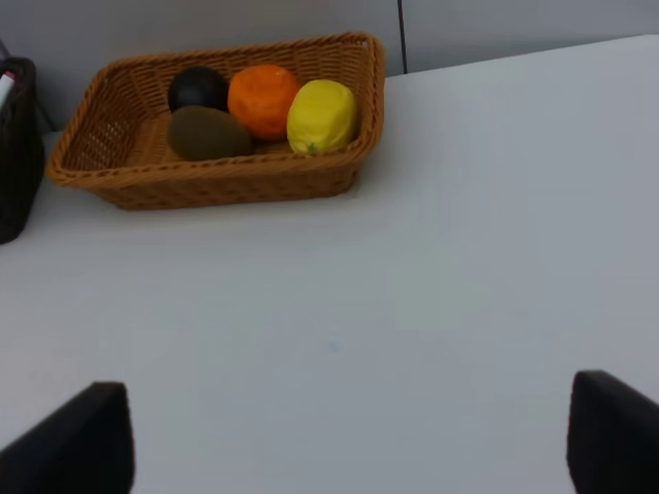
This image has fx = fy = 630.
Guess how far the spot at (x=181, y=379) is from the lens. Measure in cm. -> 45.1 cm
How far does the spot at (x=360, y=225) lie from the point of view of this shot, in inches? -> 20.7 in
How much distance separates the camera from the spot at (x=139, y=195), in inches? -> 21.7 in
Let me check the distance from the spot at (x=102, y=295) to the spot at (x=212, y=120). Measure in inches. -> 7.1 in
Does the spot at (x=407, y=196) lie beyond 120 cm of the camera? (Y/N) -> N
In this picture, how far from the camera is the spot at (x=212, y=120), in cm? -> 56.6 cm
